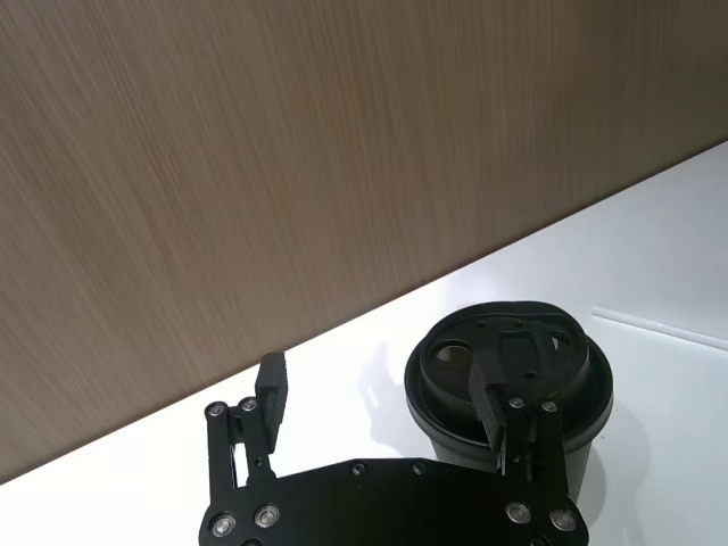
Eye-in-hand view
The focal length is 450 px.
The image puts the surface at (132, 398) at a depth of 0.372m.
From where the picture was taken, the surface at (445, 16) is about 0.368m away.
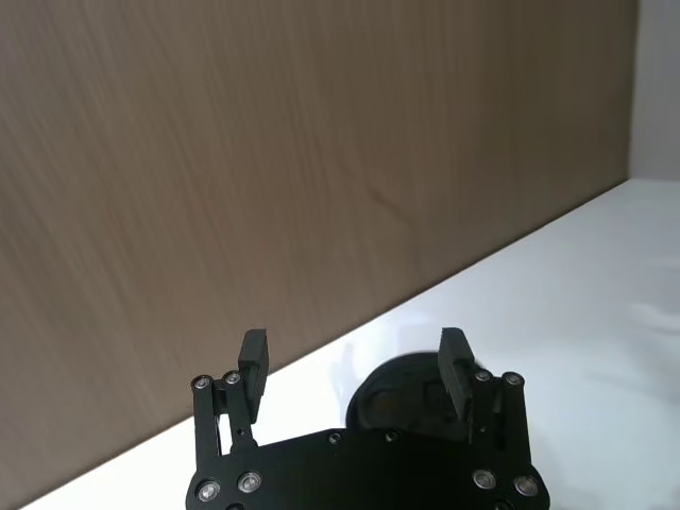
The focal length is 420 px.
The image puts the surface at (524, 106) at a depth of 0.532m.
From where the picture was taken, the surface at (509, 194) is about 0.564m away.
